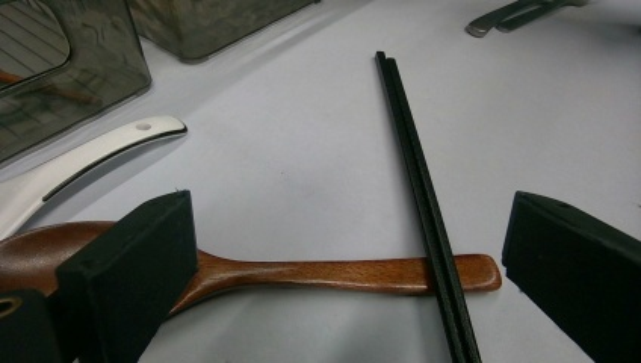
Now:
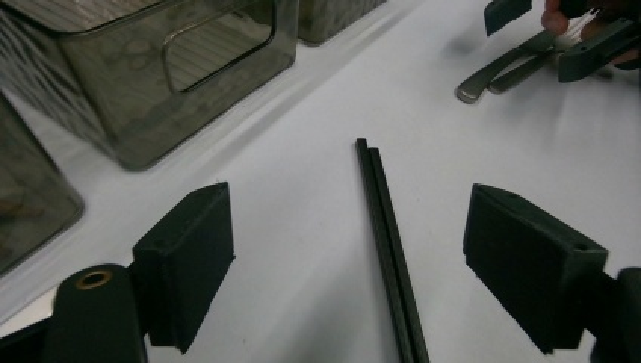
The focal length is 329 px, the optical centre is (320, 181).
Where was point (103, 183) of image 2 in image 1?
[165, 69]
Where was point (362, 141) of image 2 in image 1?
[380, 53]
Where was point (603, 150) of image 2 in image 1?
[602, 78]
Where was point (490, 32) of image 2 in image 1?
out of view
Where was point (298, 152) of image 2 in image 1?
[325, 60]
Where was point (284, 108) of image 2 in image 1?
[313, 30]
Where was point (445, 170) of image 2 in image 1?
[453, 81]
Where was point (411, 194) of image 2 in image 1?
[423, 95]
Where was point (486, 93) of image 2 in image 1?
[493, 30]
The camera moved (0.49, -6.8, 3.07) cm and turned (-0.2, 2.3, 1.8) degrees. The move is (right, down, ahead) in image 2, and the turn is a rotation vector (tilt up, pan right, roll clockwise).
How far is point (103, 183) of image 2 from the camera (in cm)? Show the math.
In image 1: (165, 69)
Lens distortion: small
With the camera's turn undone = (165, 69) rotated by (0.2, -2.3, -1.8) degrees = (145, 71)
Parallax in y = 71 − 183 = -112 px
Pixels from centre = 71 − 181 = -110 px
Depth = (focal length × move down − pixels from centre × move ahead) / parallax = (329 × (-6.8) − (-110) × 3.07) / (-112) = (-2237.2 − (-337.7)) / (-112) = -1899.5 / (-112) = 17.0 cm
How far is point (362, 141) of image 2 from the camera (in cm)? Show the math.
In image 1: (380, 53)
Lens distortion: small
With the camera's turn undone = (380, 53) rotated by (0.2, -2.3, -1.8) degrees = (362, 51)
Parallax in y = 51 − 141 = -90 px
Pixels from centre = 51 − 181 = -130 px
Depth = (focal length × move down − pixels from centre × move ahead) / parallax = (329 × (-6.8) − (-130) × 3.07) / (-90) = (-2237.2 − (-399.1)) / (-90) = -1838.1 / (-90) = 20.4 cm
